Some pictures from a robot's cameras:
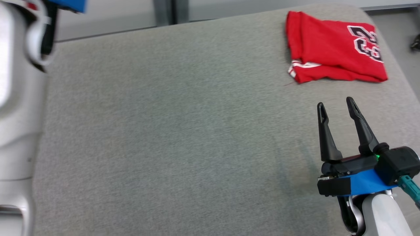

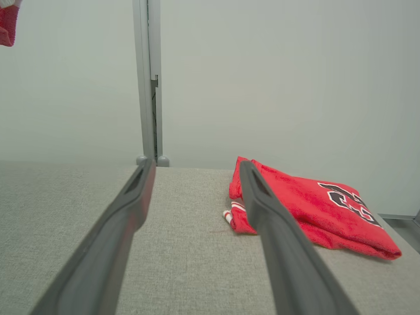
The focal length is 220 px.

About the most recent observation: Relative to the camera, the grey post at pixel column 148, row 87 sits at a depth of 60.9 centimetres.
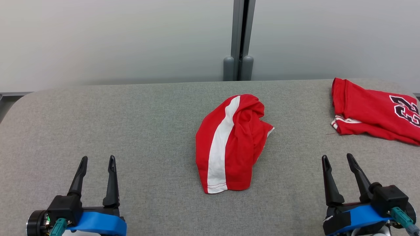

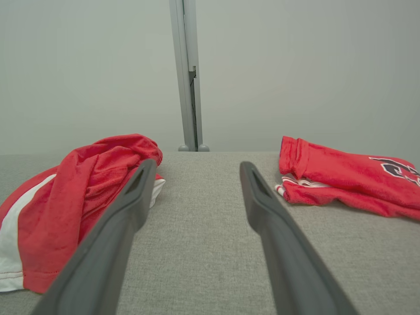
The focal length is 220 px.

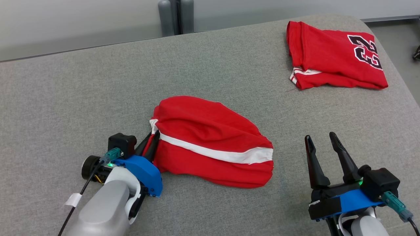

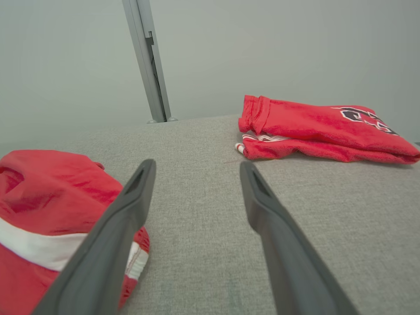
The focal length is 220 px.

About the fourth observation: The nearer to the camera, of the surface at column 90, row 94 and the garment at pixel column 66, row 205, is the garment at pixel column 66, row 205.
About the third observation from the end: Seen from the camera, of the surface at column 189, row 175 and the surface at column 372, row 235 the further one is the surface at column 189, row 175.
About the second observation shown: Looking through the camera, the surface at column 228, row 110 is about 63.8 centimetres away.
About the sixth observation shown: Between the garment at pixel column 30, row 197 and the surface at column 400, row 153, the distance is 36.8 centimetres.
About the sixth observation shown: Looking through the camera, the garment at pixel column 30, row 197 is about 15.9 centimetres away.
